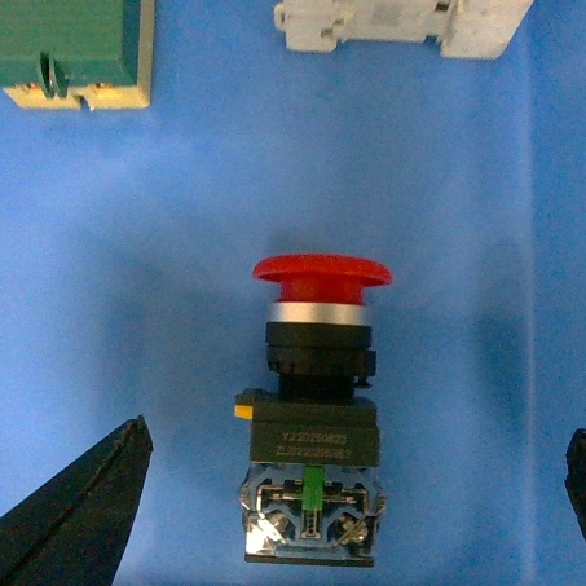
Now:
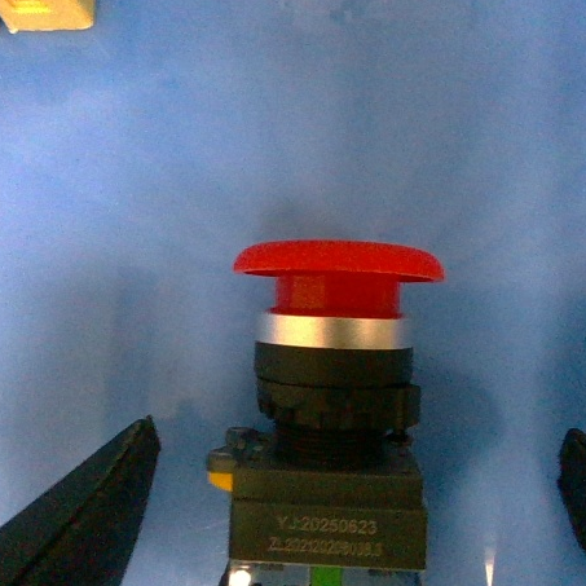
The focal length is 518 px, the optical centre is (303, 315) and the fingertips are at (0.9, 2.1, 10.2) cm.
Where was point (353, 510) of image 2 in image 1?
[331, 428]
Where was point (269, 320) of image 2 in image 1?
[277, 306]
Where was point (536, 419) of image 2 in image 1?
[461, 388]
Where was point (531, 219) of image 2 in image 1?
[457, 251]
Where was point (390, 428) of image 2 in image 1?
[356, 376]
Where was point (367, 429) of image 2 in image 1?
[341, 376]
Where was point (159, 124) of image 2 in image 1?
[194, 175]
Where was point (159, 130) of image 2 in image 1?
[194, 179]
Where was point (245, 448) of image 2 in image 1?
[257, 393]
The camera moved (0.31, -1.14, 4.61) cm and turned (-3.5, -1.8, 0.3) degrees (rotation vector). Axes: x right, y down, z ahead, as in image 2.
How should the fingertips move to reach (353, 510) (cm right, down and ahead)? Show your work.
Match in image 1: (331, 428)
Lens distortion: small
Corrected for the turn = (331, 428) rotated by (3.5, 1.8, -0.3) degrees = (347, 395)
Disparity in y = 395 - 510 = -115 px
Pixels from centre = 395 - 315 = 80 px
Depth = (focal length * move down - pixels from centre * move ahead) / disparity = (518 * (-1.14) - 80 * 4.61) / (-115) = (-590.52 - 368.8) / (-115) = -959.32 / (-115) = 8.3 cm
Right of the camera = (x - centre x) * depth / focal length = (353 - 303) * 8.3 / 518 = 0.8 cm
Down from the camera = (y - centre y) * depth / focal length = (510 - 315) * 8.3 / 518 = 3.1 cm
From the fingertips = (right, down, depth) - fingertips = (0.8, 3.1, 8.3) - (0.9, 2.1, 10.2) = (-0.1, 1.0, -1.9) cm
If I closed now, would that point be between the fingertips? yes
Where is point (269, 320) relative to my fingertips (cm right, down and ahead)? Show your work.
Match in image 1: (277, 306)
Lens distortion: small
Corrected for the turn = (277, 306) rotated by (3.5, 1.8, -0.3) degrees = (293, 274)
Disparity in y = 274 - 320 = -46 px
Pixels from centre = 274 - 315 = -41 px
Depth = (focal length * move down - pixels from centre * move ahead) / disparity = (518 * (-1.14) - (-41) * 4.61) / (-46) = (-590.52 - (-189.01)) / (-46) = -401.51 / (-46) = 8.7 cm
Right of the camera = (x - centre x) * depth / focal length = (269 - 303) * 8.7 / 518 = -0.6 cm
Down from the camera = (y - centre y) * depth / focal length = (320 - 315) * 8.7 / 518 = 0.1 cm
From the fingertips = (right, down, depth) - fingertips = (-0.6, 0.1, 8.7) - (0.9, 2.1, 10.2) = (-1.5, -2.0, -1.5) cm
If I closed now, would that point be between the fingertips? no
